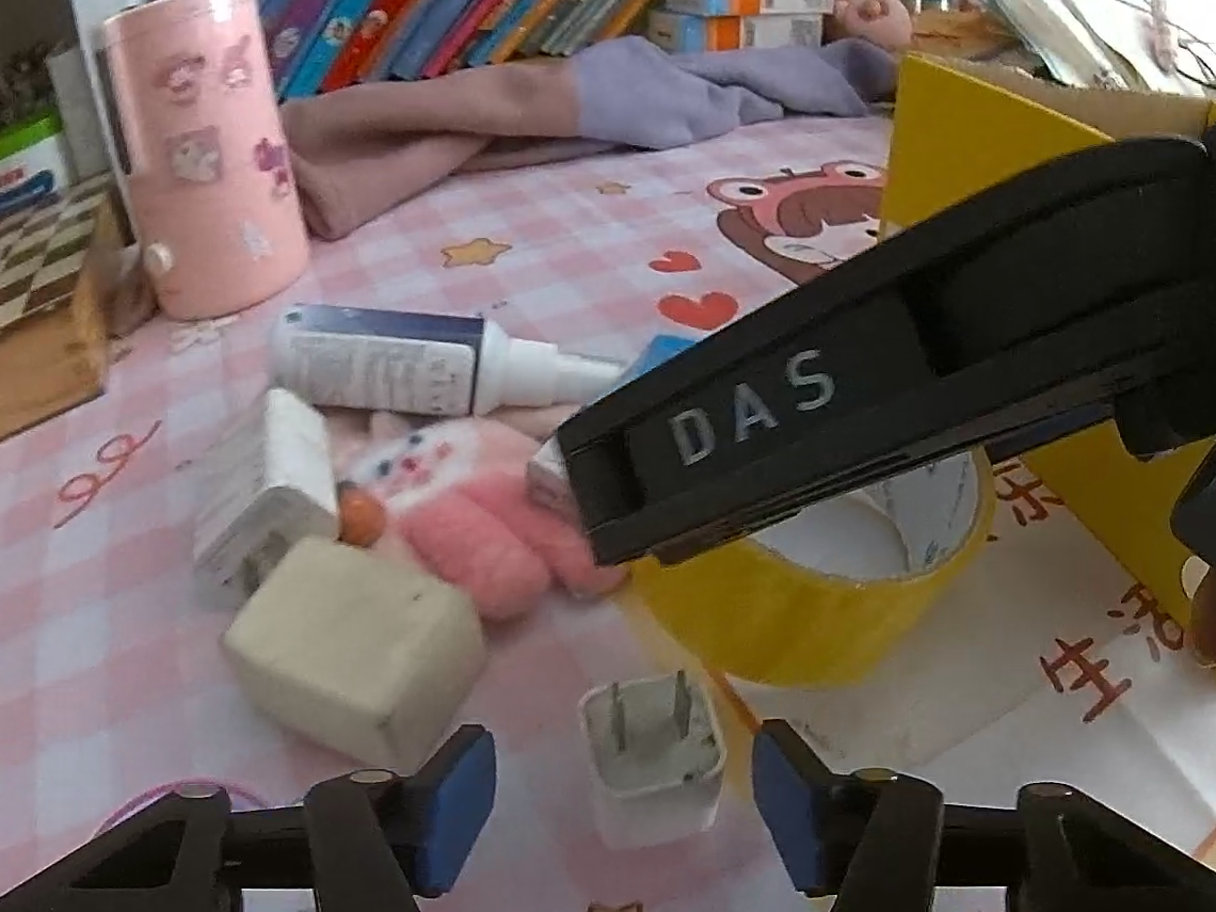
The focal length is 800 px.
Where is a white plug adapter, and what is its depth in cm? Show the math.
Position in the image: (653, 761)
Edge pixels: (590, 773), (726, 748)
Span in pixels = √((726 − 590)² + (773 − 748)²) = 138 px
True span ≈ 2.7 cm
Depth = focal length × true span ÷ span in pixels = 800 × 2.7 ÷ 138 = 15.7 cm
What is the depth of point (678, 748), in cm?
15.3
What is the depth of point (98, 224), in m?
0.362
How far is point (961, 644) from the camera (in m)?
0.203
